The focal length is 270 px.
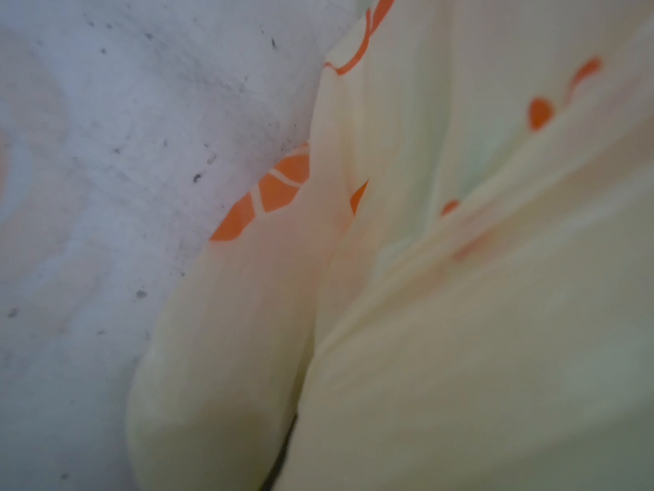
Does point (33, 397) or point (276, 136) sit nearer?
point (33, 397)

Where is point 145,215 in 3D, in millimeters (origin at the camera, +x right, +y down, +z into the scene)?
(-53, -8, 83)

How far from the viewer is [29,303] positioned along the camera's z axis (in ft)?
0.235

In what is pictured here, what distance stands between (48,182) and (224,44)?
64 mm

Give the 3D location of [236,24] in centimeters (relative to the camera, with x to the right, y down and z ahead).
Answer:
(-3.2, -7.2, 9.6)

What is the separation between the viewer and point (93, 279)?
0.253 ft

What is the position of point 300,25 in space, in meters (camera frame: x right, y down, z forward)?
(-0.010, -0.081, 0.106)

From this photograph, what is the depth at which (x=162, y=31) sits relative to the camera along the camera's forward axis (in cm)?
8.6

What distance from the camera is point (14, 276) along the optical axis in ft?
0.231

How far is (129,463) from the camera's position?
3.15 inches

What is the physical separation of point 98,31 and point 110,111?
21mm

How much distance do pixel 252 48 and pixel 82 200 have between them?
0.070 m

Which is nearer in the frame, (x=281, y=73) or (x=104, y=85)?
(x=104, y=85)

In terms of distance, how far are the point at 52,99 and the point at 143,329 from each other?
0.202ft

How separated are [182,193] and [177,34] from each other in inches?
1.85

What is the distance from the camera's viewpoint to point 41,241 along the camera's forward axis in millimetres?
73

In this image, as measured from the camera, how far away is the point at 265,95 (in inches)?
3.92

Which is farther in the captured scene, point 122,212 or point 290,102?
point 290,102

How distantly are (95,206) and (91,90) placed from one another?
3.0cm

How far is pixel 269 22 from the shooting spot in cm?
10.1

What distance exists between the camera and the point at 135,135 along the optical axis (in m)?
0.082
